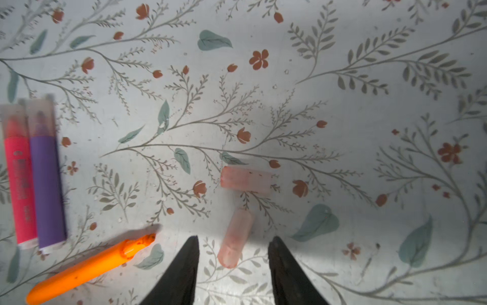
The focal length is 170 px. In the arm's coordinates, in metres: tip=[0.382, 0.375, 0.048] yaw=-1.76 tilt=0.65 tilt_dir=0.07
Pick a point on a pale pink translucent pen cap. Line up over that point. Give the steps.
Pale pink translucent pen cap: pixel (242, 218)
Where the gripper would land: (241, 229)
Error right in the image ~ 0.001 m
Error up in the image ~ 0.007 m
Image right, in the arm's axes = (cos(yaw), sin(yaw)) = (cos(-1.76), sin(-1.76)) = (-0.188, -0.982)
Image up, in the arm's axes = (-sin(yaw), cos(yaw)) = (0.982, -0.188)
Move = error right * image right + error up * image up = 0.001 * (-0.188, -0.982) + 0.007 * (0.982, -0.188) = (0.007, -0.002) m
Goal = tip + move = (0.382, 0.375) + (0.007, -0.002) = (0.389, 0.373) m
Distance to move = sqrt(0.007**2 + (-0.002)**2) = 0.007 m
Already lined up (within 0.02 m)? 0.007 < 0.02, so yes
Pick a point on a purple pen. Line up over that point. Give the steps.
Purple pen: pixel (49, 213)
Where the gripper would land: (241, 229)
Error right in the image ~ -0.169 m
Error up in the image ~ 0.007 m
Image right, in the arm's axes = (cos(yaw), sin(yaw)) = (cos(-1.76), sin(-1.76)) = (-0.188, -0.982)
Image up, in the arm's axes = (-sin(yaw), cos(yaw)) = (0.982, -0.188)
Move = error right * image right + error up * image up = -0.169 * (-0.188, -0.982) + 0.007 * (0.982, -0.188) = (0.039, 0.165) m
Goal = tip + move = (0.382, 0.375) + (0.039, 0.165) = (0.421, 0.540) m
Distance to move = sqrt(0.039**2 + 0.165**2) = 0.170 m
Already lined up (within 0.02 m)? 0.170 >= 0.02, so no
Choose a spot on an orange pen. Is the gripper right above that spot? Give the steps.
Orange pen: pixel (119, 253)
Where the gripper would land: (241, 229)
Error right in the image ~ -0.093 m
Error up in the image ~ -0.017 m
Image right, in the arm's axes = (cos(yaw), sin(yaw)) = (cos(-1.76), sin(-1.76)) = (-0.188, -0.982)
Image up, in the arm's axes = (-sin(yaw), cos(yaw)) = (0.982, -0.188)
Move = error right * image right + error up * image up = -0.093 * (-0.188, -0.982) + (-0.017) * (0.982, -0.188) = (0.001, 0.095) m
Goal = tip + move = (0.382, 0.375) + (0.001, 0.095) = (0.383, 0.470) m
Distance to move = sqrt(0.001**2 + 0.095**2) = 0.095 m
Lined up (within 0.02 m)? 0.095 >= 0.02, so no
